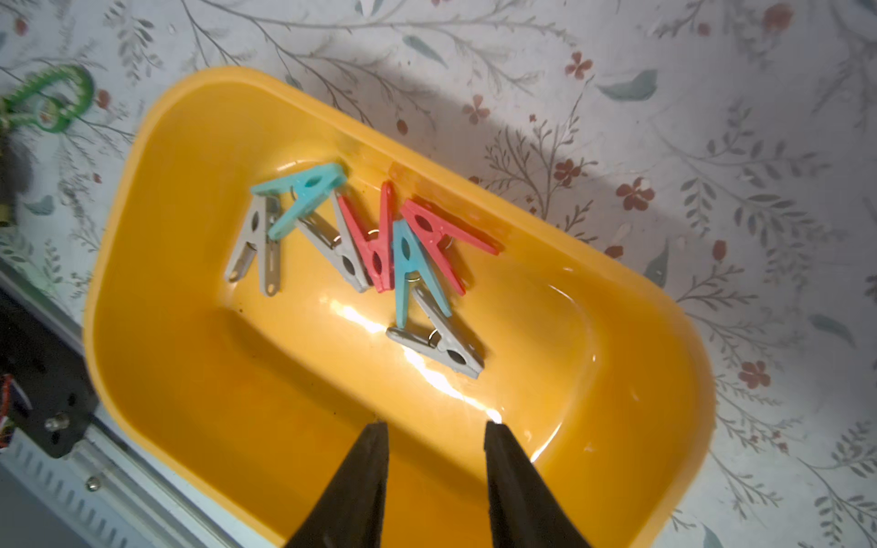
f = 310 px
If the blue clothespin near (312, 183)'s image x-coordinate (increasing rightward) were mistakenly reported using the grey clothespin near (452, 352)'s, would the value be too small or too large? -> Too large.
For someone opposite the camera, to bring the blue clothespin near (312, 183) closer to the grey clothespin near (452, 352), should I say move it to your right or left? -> Left.
